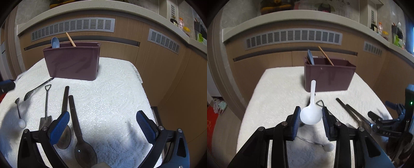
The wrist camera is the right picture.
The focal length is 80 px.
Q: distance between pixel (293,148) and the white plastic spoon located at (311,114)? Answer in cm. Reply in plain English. Close to 9.8 cm.
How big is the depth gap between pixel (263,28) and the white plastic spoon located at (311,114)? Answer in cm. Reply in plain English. It's 15.1 cm deeper.
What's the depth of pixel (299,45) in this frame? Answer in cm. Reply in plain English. I'd say 38.7 cm.
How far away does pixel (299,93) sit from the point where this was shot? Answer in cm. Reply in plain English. It's about 27.6 cm away.
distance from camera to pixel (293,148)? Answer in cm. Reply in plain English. The camera is 13.5 cm from pixel (293,148).
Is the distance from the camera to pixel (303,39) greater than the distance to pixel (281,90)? Yes
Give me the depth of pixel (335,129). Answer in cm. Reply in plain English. Depth: 7.0 cm.
